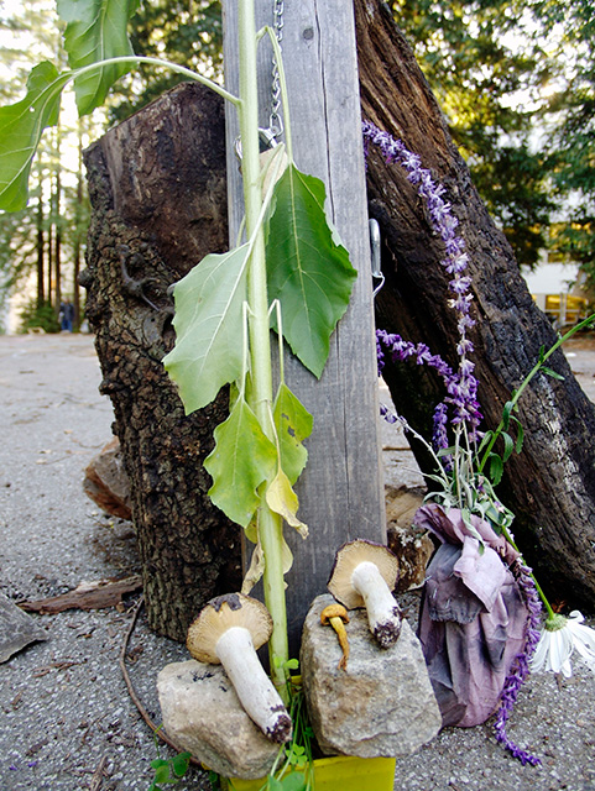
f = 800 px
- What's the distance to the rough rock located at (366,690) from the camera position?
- 62.4 centimetres
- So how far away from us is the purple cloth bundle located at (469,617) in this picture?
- 77.3 centimetres
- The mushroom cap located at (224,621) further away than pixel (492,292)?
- no
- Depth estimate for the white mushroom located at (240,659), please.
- 63.9 centimetres
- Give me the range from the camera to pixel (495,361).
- 94.7 centimetres
